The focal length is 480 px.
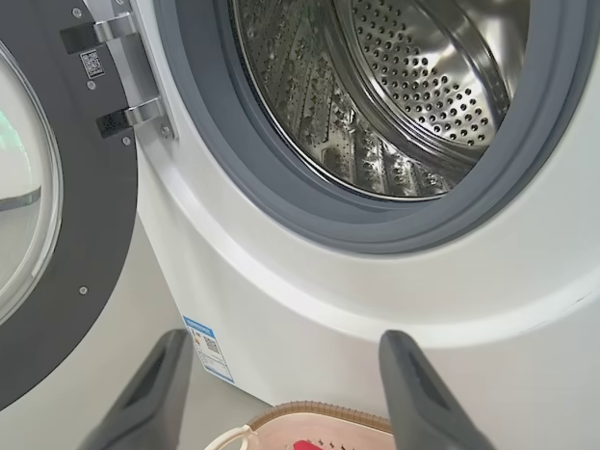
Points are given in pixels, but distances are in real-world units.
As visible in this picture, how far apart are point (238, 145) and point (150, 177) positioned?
0.12 metres

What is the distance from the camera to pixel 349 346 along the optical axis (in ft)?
1.37

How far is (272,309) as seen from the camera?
466 millimetres

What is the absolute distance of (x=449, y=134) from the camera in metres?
0.60

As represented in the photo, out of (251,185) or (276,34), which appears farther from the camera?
(276,34)

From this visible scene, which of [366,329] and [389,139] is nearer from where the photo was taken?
[366,329]

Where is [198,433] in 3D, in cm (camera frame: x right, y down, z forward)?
(-13.7, 28.2, 60.5)

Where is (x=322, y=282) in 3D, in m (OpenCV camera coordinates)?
(0.019, 0.053, 0.426)

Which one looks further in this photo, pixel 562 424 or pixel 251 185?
pixel 251 185

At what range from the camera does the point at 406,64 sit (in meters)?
0.59

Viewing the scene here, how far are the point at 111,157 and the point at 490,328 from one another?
0.35 m

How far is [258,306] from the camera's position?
0.48 metres

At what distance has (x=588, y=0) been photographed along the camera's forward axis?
220mm

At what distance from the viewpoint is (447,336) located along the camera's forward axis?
35.0 cm

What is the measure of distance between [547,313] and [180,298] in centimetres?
43.9

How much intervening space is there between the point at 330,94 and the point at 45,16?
33.4cm

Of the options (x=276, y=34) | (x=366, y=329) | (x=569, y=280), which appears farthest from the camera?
(x=276, y=34)

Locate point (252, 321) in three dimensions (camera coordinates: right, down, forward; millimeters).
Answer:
(-52, 106, 506)

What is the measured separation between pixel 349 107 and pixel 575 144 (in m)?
0.39

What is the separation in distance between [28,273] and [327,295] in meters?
0.27

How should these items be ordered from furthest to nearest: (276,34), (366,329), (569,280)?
(276,34), (366,329), (569,280)

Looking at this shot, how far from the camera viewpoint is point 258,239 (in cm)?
45.2

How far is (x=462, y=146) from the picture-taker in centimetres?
60.7
